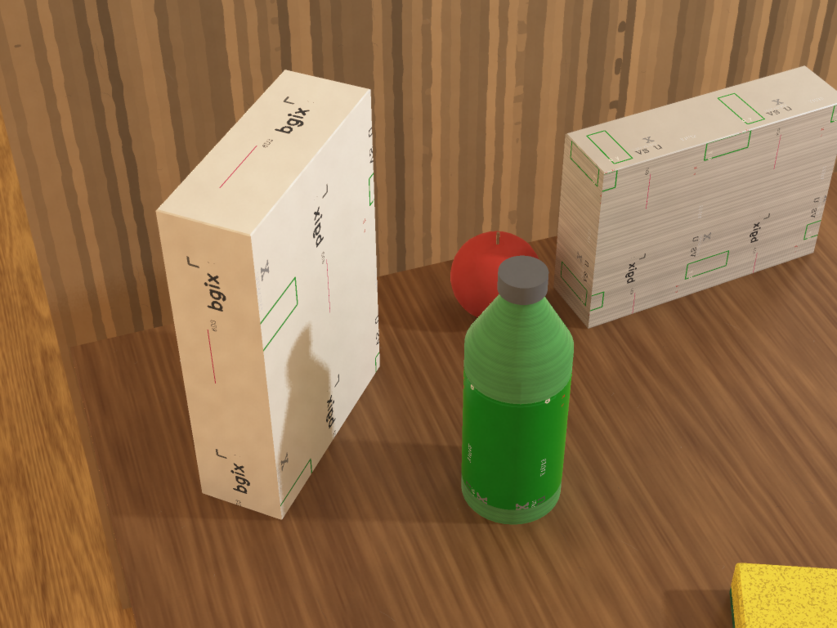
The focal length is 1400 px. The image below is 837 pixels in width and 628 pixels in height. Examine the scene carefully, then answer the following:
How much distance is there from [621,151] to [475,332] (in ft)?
0.706

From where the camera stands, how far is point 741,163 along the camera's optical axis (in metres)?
1.032

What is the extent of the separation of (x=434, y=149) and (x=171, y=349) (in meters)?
0.469

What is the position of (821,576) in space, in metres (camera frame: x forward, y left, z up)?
(0.861, -0.248, -0.162)

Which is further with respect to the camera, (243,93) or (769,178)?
(243,93)

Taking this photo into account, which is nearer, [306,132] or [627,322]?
[306,132]

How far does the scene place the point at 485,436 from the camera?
34.79 inches

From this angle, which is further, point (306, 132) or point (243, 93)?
point (243, 93)

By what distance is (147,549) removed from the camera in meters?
0.917

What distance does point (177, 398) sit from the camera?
1020mm

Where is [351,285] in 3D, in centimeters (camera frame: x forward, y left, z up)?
(94.2, 4.5, 1.9)

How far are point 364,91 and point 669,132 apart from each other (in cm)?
25.3

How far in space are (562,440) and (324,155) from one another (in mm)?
240

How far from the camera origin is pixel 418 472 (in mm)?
966

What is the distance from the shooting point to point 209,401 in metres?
0.882

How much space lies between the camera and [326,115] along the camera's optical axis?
85.9 cm

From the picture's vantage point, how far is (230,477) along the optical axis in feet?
3.039
